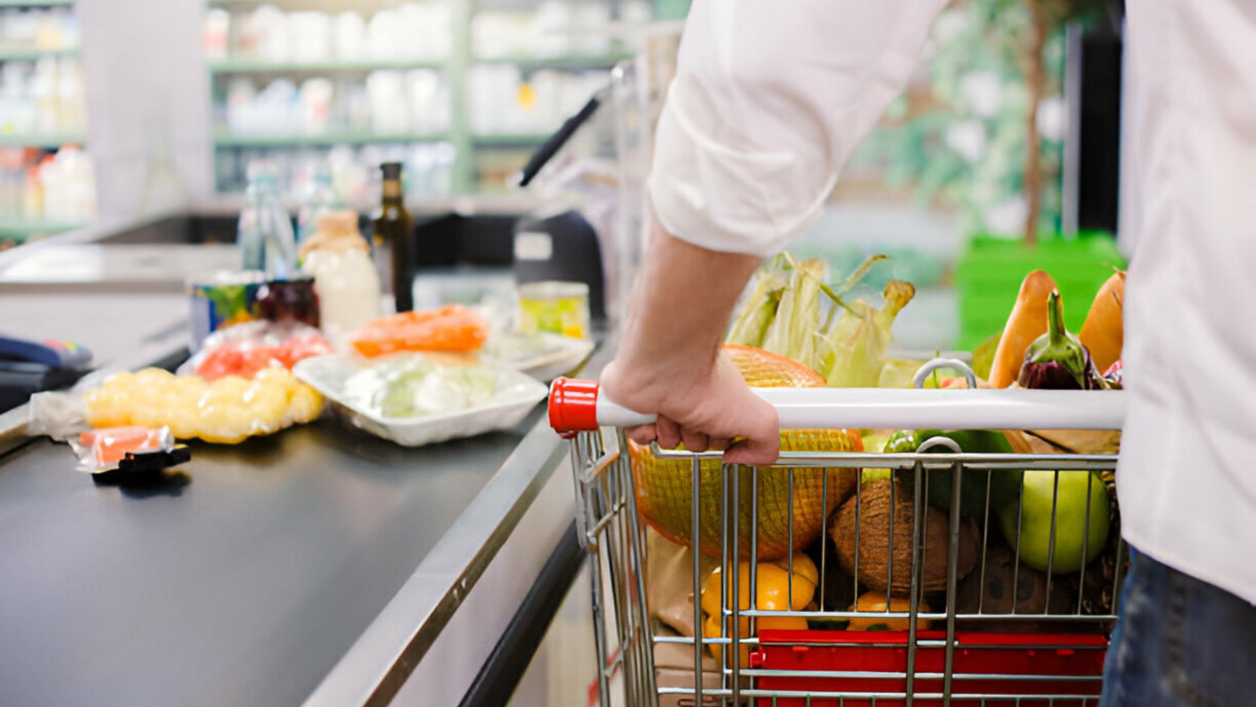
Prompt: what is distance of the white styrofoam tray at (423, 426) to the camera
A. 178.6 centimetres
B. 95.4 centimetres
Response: A

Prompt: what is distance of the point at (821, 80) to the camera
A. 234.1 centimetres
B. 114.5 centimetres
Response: B

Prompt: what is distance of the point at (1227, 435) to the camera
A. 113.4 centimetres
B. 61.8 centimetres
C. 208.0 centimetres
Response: A

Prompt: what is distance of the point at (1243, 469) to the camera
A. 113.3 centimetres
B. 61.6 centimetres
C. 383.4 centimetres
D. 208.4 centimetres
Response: A

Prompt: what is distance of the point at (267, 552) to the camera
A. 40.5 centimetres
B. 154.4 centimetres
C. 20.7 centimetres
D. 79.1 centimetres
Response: B

